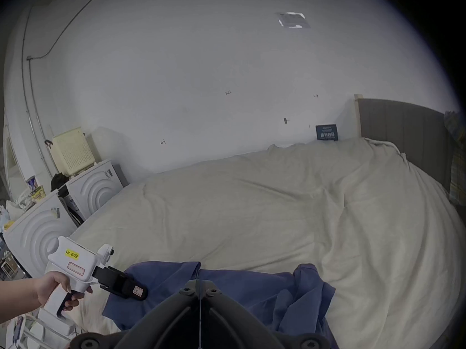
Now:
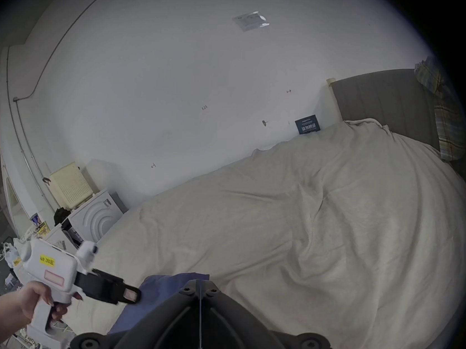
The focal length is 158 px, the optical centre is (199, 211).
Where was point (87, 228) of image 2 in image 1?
[85, 197]
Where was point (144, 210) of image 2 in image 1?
[148, 186]
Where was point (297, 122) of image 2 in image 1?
[317, 127]
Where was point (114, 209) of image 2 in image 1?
[115, 181]
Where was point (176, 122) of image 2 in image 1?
[196, 102]
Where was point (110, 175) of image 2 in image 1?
[115, 145]
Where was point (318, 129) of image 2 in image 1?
[336, 138]
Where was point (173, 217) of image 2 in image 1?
[183, 198]
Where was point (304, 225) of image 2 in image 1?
[327, 230]
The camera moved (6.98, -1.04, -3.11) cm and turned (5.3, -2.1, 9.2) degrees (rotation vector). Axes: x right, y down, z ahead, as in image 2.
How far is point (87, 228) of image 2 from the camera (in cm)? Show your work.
In image 1: (85, 197)
Lens distortion: too large to triangulate
Estimated depth ≈ 118.1 cm
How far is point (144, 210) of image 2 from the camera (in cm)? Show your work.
In image 1: (148, 186)
Lens distortion: small
Corrected for the turn = (148, 186) rotated by (-5.3, 2.1, -9.2) degrees = (153, 209)
Parallax in x = 153 - 144 = 9 px, too small to triangulate
Estimated depth ≈ 113.4 cm
